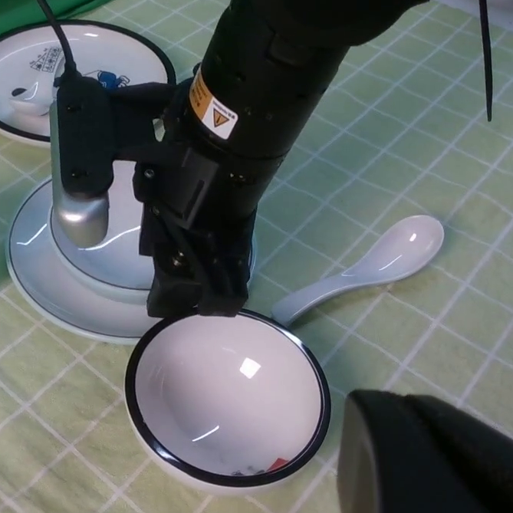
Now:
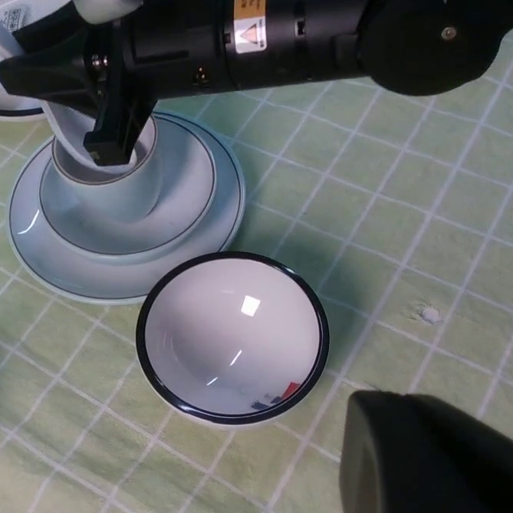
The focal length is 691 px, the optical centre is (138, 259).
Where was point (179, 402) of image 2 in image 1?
[159, 448]
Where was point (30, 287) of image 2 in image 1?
[15, 307]
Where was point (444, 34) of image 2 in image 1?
moved
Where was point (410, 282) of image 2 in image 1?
[409, 384]
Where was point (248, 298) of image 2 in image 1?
[248, 361]
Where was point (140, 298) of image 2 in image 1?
[133, 339]
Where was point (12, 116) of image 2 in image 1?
[35, 140]
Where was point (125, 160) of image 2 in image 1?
moved
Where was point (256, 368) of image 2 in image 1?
[244, 436]
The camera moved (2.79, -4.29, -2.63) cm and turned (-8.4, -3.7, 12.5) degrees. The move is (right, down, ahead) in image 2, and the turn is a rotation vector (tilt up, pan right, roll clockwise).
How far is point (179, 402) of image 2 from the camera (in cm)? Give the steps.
In image 1: (159, 448)
Lens distortion: small
With the camera's turn undone = (159, 448) rotated by (8.4, 3.7, -12.5) degrees = (231, 331)
Shift in y = 331 − 402 = -71 px
Pixels from centre = 331 − 259 = 72 px
Depth = (focal length × move down − pixels from centre × move ahead) ÷ shift = (691 × (-4.29) − 72 × (-2.63)) ÷ (-71) = (-2964.39 − (-189.36)) ÷ (-71) = -2775.03 ÷ (-71) = 39.1 cm
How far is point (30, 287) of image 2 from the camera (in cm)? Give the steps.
In image 1: (15, 307)
Lens distortion: small
With the camera's turn undone = (15, 307) rotated by (8.4, 3.7, -12.5) degrees = (63, 227)
Shift in y = 227 − 287 = -60 px
Pixels from centre = 227 − 259 = -32 px
Depth = (focal length × move down − pixels from centre × move ahead) ÷ shift = (691 × (-4.29) − (-32) × (-2.63)) ÷ (-60) = (-2964.39 − 84.16) ÷ (-60) = -3048.55 ÷ (-60) = 50.8 cm
